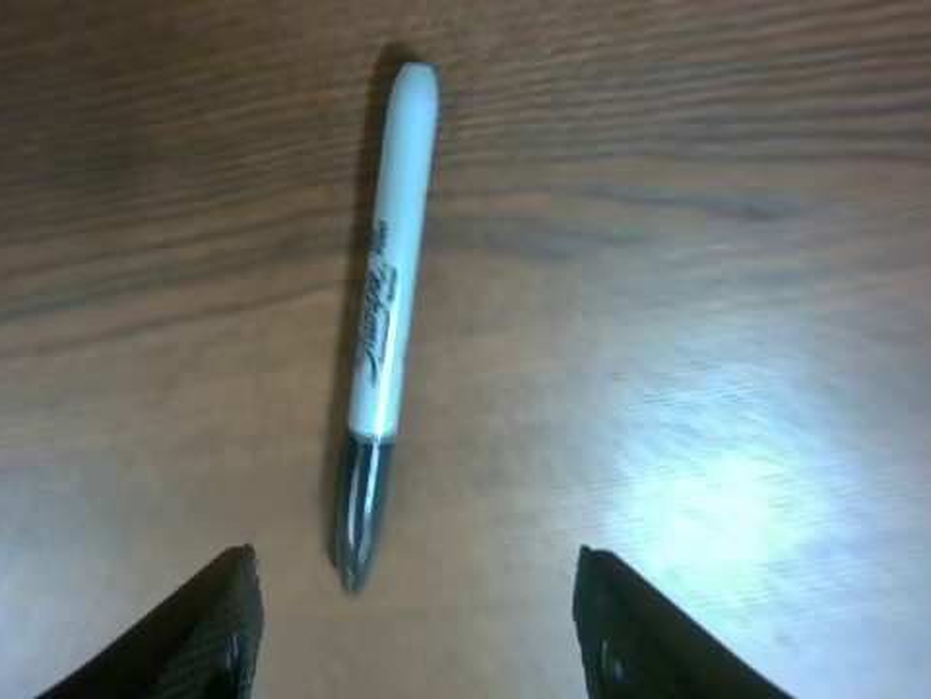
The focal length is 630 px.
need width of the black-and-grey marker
12 mm
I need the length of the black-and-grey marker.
137 mm
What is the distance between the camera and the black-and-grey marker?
135 mm
